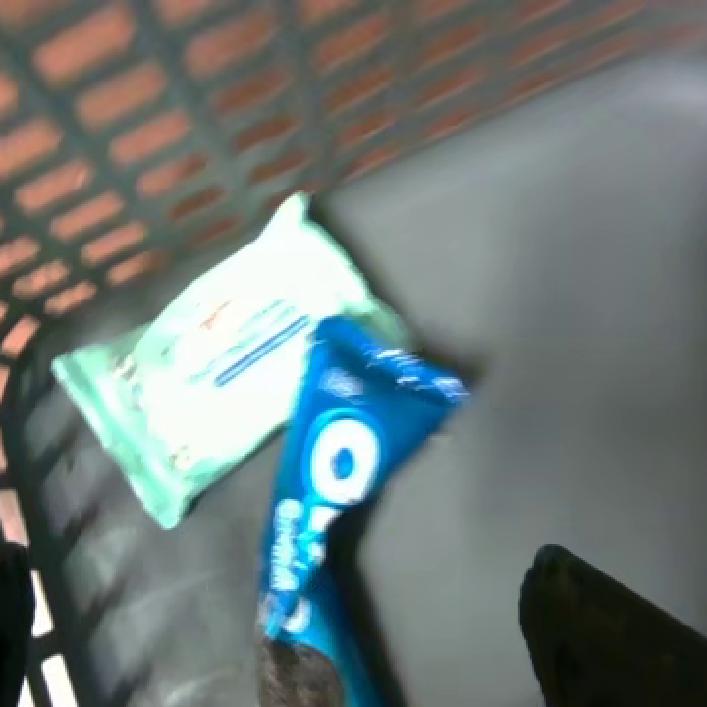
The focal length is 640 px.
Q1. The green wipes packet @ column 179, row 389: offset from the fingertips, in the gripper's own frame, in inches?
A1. 1.5 to the left, 2.2 down, 6.2 forward

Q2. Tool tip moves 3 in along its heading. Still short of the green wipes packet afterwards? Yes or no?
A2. Yes

